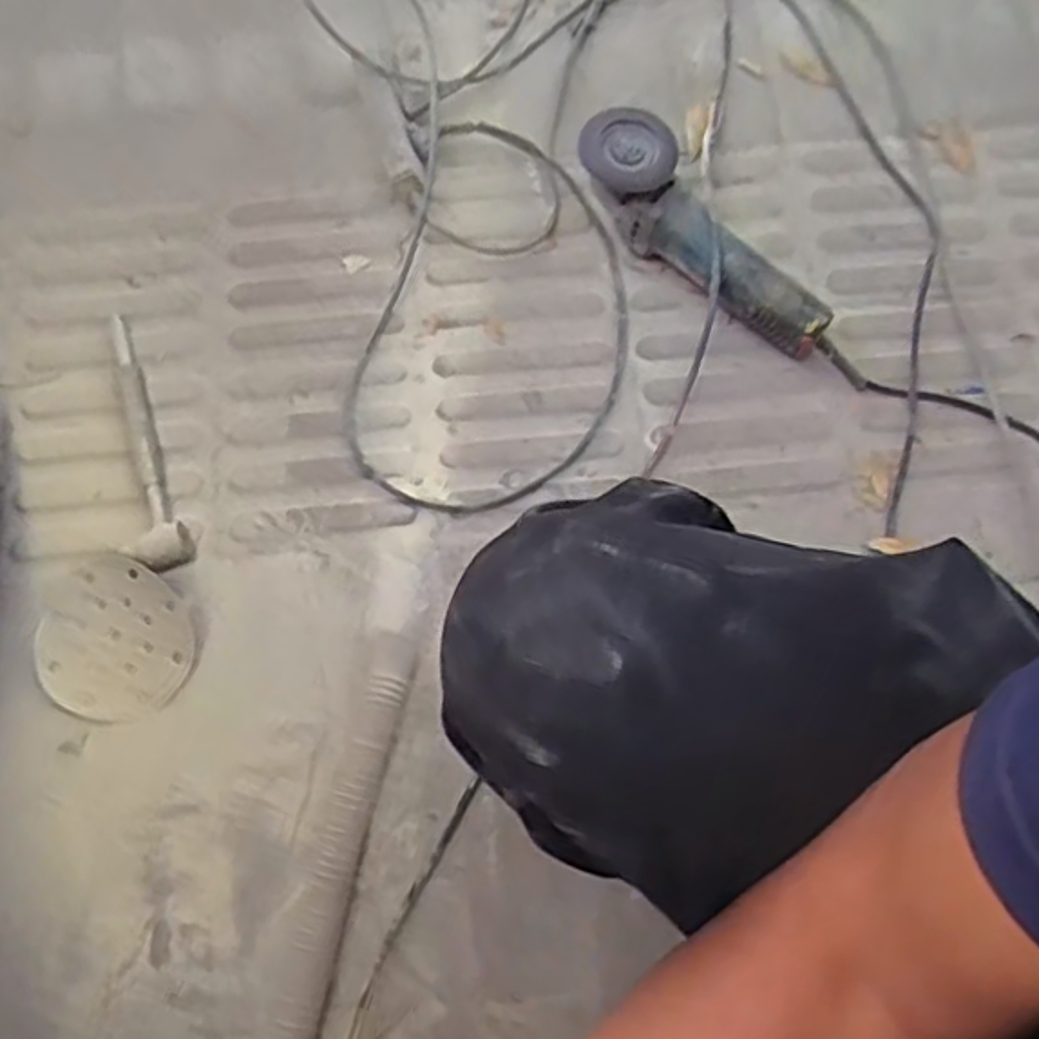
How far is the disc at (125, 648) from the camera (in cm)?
88.4
